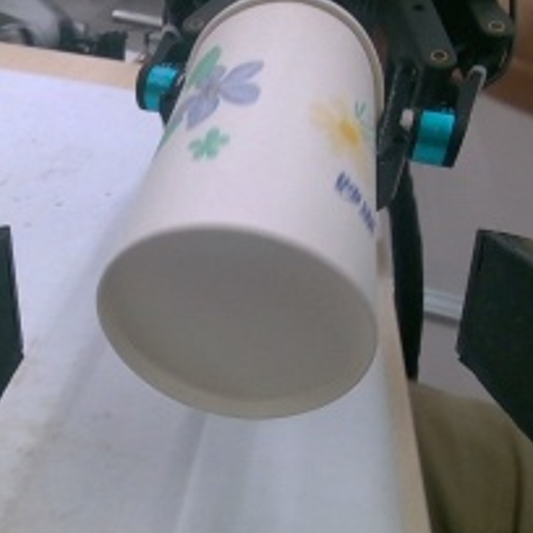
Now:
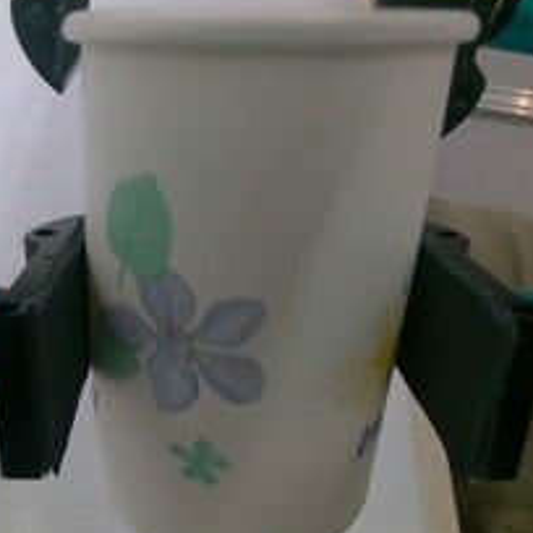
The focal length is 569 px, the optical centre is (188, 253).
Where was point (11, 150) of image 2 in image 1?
[76, 294]
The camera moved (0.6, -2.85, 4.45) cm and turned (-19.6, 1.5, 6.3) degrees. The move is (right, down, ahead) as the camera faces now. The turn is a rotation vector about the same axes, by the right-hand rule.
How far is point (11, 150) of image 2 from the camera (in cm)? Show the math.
Match in image 1: (76, 294)
Lens distortion: small
Corrected for the turn = (76, 294) rotated by (19.6, -1.5, -6.3) degrees = (51, 109)
Disparity in y = 109 − 150 = -41 px
Pixels from centre = 109 − 253 = -144 px
Depth = (focal length × move down − pixels from centre × move ahead) / disparity = (569 × (-2.85) − (-144) × 4.45) / (-41) = (-1621.65 − (-640.8)) / (-41) = -980.85 / (-41) = 23.9 cm
